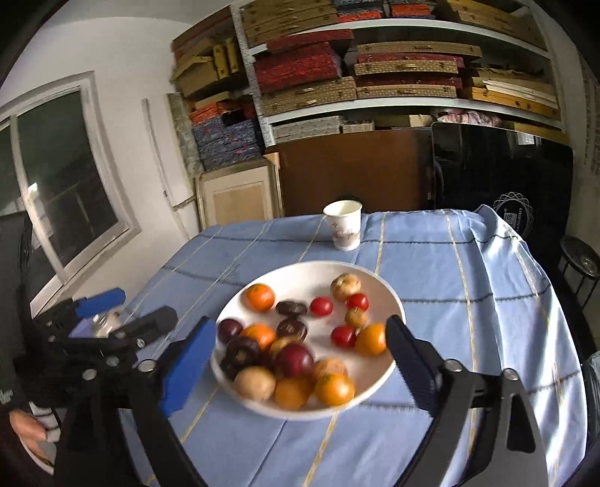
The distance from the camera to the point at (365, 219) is 532 mm.
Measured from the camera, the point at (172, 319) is 136 mm away.
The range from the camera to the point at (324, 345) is 285 mm.
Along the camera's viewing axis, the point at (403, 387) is 211 mm out.
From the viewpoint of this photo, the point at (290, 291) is 377 mm away.
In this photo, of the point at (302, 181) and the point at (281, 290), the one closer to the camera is the point at (281, 290).
